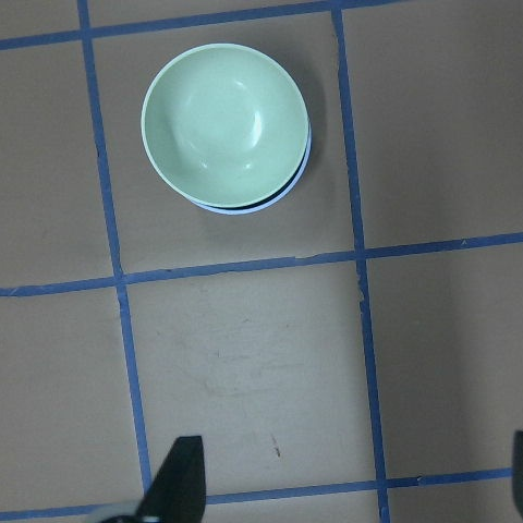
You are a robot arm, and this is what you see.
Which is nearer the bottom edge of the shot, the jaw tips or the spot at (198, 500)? the spot at (198, 500)
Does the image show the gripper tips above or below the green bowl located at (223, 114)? below
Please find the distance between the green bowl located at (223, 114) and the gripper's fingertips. 0.384 m
